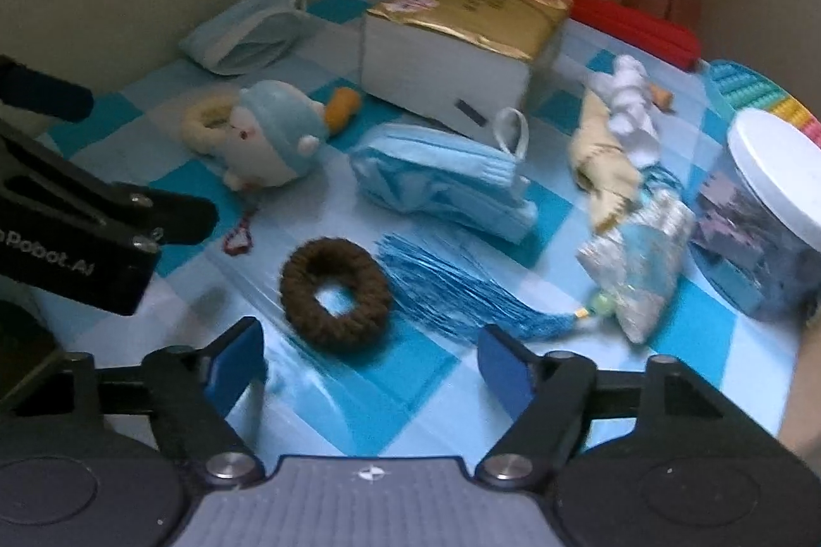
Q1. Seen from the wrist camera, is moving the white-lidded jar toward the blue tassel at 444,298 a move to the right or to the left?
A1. left

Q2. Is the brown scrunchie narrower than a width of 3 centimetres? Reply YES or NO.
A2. NO

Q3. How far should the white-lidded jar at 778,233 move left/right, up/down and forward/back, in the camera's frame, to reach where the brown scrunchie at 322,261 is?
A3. left by 20.6 centimetres; down by 1.0 centimetres; forward by 2.2 centimetres

